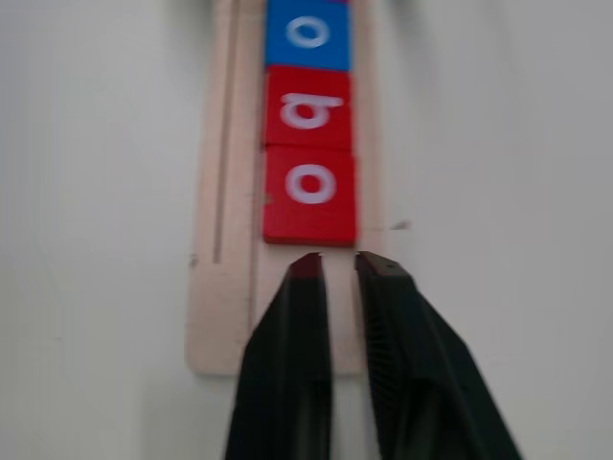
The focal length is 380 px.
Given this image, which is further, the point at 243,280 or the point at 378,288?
the point at 243,280

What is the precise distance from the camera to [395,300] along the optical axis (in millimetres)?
74

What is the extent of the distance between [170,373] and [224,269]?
3.4cm

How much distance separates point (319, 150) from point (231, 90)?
39 millimetres

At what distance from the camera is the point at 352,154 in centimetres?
12.8

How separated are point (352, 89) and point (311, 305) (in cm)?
9.4

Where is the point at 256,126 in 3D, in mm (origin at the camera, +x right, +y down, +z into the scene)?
(-16, -36, 130)

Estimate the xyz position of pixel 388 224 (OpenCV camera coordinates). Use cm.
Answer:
(3.1, -0.2, 13.5)

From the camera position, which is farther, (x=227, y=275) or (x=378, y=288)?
(x=227, y=275)

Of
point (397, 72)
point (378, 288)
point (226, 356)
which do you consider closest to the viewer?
point (378, 288)

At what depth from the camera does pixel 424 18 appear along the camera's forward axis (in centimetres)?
16.0

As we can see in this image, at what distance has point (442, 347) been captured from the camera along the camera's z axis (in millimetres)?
67

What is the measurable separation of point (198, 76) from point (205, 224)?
0.057 metres

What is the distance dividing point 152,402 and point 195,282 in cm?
3.6

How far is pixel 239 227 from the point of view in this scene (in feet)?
0.398

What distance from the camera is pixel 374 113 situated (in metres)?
0.140

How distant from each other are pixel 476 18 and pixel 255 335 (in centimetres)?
17.0

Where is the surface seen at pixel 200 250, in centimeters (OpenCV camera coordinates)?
(-3.2, 0.7, 11.9)

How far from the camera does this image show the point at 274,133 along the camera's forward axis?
4.92 inches

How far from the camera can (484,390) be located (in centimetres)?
6.2

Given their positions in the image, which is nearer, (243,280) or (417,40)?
(243,280)

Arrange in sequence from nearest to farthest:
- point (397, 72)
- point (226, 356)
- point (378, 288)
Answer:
1. point (378, 288)
2. point (226, 356)
3. point (397, 72)

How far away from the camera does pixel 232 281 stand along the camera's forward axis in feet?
0.384
